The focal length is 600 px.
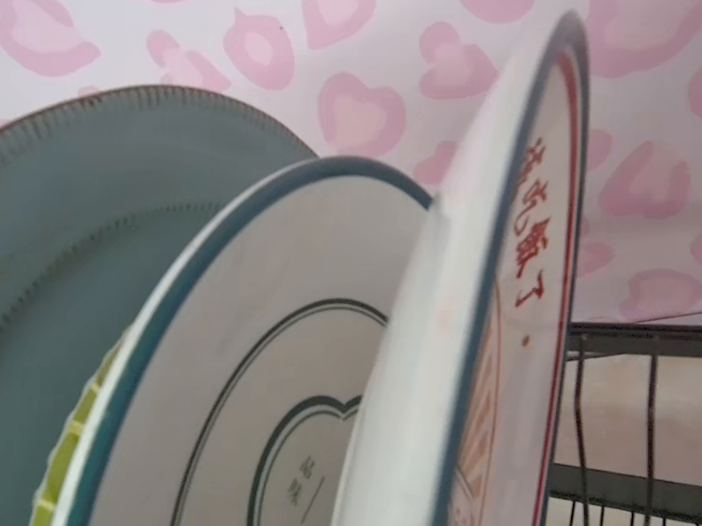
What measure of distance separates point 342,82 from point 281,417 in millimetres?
277

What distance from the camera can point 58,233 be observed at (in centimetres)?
12.4

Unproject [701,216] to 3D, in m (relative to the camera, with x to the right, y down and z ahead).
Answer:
(0.229, -0.026, 0.410)

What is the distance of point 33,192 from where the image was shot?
0.12 m

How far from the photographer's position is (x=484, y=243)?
7.3cm

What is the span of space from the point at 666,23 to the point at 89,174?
0.31 m

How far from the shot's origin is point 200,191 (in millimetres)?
151

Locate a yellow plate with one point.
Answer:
(61, 463)

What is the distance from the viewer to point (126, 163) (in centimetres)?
13.3

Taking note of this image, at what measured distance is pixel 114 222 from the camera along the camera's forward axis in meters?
0.13

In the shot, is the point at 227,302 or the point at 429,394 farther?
the point at 227,302

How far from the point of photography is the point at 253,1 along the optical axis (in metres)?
0.34

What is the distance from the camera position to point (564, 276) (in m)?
0.16

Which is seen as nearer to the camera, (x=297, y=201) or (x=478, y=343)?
(x=478, y=343)

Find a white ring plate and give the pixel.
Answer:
(189, 491)

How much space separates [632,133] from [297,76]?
0.663ft

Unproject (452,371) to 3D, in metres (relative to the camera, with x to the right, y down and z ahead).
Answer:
(0.011, 0.012, 0.067)
